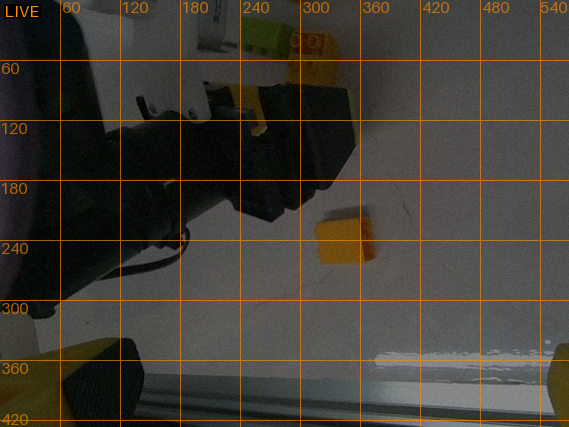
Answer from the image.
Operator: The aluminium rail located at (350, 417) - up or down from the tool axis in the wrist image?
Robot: The answer is down.
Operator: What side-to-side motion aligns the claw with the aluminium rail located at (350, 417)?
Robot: Maybe 8 mm to the right.
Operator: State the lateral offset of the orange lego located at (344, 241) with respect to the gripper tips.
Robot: I'd say 2 mm to the right.
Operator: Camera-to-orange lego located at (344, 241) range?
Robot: Maybe 295 mm.
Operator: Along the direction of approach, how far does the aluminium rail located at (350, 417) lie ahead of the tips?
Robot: 153 mm forward.
